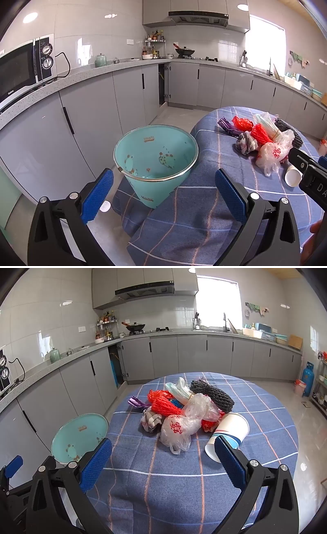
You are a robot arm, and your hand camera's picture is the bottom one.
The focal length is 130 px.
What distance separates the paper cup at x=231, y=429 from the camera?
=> Estimated at 20.3 cm.
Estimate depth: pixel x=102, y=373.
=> That's 123.8 cm.
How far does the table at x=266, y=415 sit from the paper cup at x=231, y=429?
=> ~21.1 cm
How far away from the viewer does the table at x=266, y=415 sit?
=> Its depth is about 28.9 cm.
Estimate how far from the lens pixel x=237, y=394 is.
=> 40.4 cm from the camera.
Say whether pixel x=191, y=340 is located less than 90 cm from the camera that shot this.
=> No.
